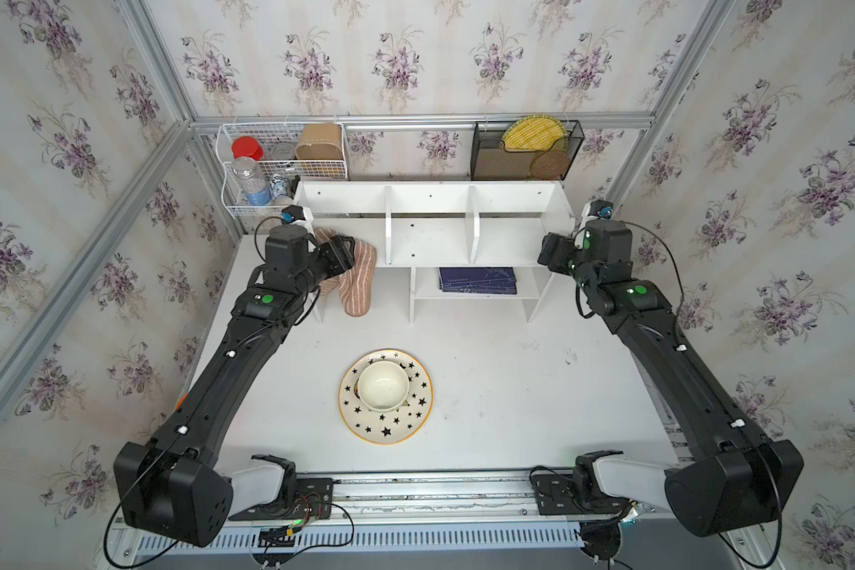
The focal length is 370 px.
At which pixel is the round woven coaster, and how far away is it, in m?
(552, 164), 0.989 m
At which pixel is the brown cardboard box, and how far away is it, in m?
(320, 141), 0.885 m
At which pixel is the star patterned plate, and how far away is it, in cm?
(403, 423), 82.4 cm
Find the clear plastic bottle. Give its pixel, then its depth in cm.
(254, 188), 92.4 cm
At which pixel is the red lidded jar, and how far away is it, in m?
(247, 146), 0.934 m
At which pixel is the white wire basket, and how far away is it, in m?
(264, 161), 0.932 m
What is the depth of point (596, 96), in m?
0.946
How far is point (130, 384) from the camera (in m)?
0.779
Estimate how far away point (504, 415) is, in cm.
86.0
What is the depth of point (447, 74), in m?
0.911
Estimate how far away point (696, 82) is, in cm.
87.4
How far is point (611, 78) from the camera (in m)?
0.917
